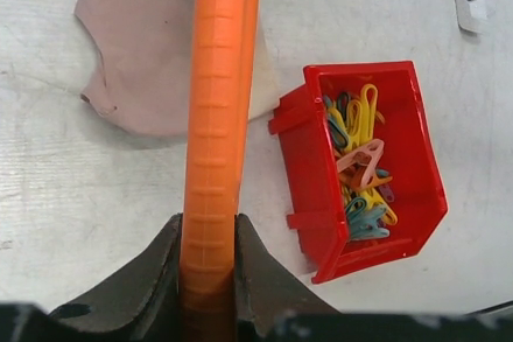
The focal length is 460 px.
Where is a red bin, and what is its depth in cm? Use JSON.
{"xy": [318, 217], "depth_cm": 38.0}
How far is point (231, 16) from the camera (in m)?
0.093
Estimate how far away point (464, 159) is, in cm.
53.6
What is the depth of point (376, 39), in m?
0.509
